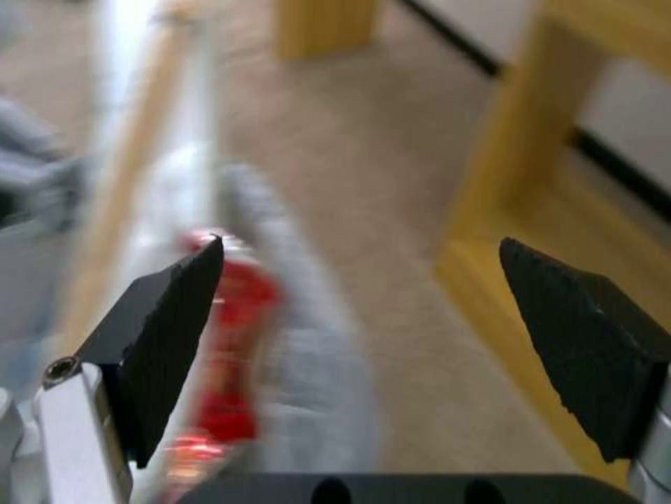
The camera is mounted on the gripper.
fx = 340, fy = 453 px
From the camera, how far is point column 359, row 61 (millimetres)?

1051 mm.

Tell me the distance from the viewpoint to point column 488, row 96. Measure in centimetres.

103 cm.

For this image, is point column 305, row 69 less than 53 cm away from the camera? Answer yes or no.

No.

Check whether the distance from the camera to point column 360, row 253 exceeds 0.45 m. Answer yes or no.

Yes.

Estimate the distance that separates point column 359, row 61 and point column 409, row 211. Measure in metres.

0.48 m.

